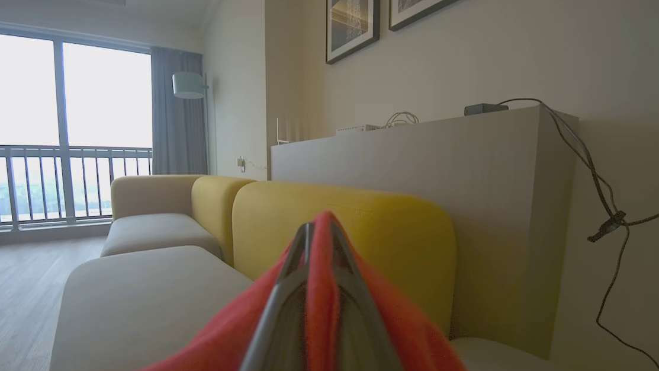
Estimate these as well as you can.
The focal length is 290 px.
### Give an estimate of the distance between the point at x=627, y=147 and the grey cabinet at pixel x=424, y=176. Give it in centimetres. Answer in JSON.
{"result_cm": 46}

